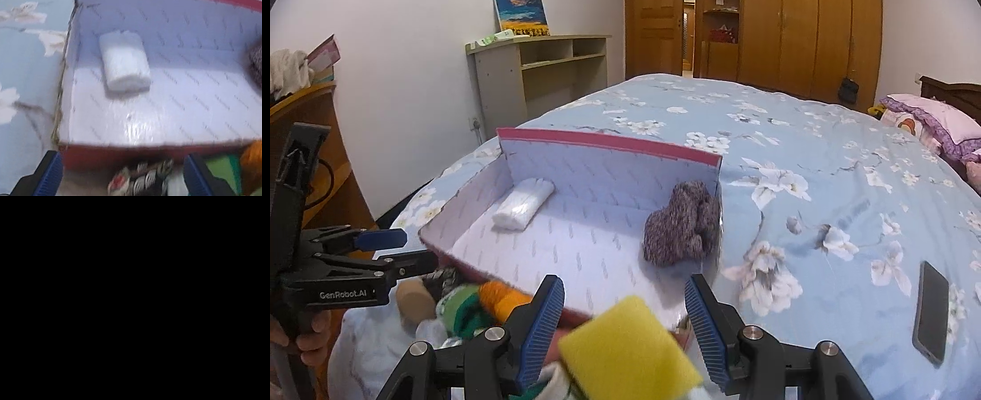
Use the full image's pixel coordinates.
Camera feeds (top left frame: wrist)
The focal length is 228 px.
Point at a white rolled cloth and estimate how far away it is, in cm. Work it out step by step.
Pixel: (126, 66)
Endpoints: (103, 65), (147, 58)
Apparent size = sqrt((147 - 103)^2 + (65 - 58)^2) = 45 px
True size ≈ 4.7 cm
Distance = focal length * true size / apparent size = 228 * 4.7 / 45 = 23.8 cm
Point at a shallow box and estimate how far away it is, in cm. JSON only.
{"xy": [168, 103], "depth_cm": 22.4}
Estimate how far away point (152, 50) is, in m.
0.28
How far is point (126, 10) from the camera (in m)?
0.24
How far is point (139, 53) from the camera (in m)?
0.24
